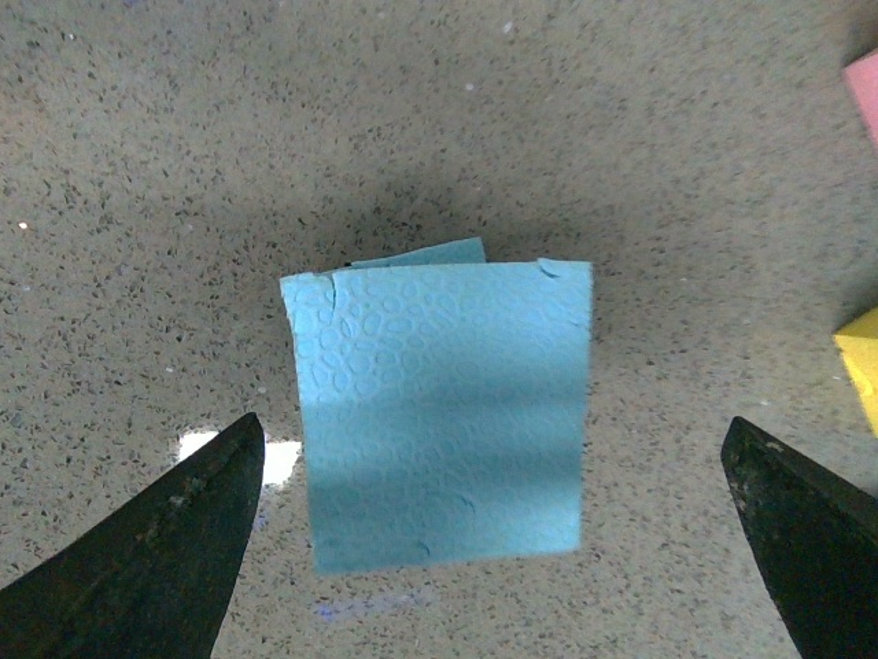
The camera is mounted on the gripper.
Where does the blue block seen at (443, 371) sit relative to the end effector, in its frame, along all three axes? To get to the blue block seen at (443, 371): 0.008 m left, 0.011 m up and 0.010 m forward.
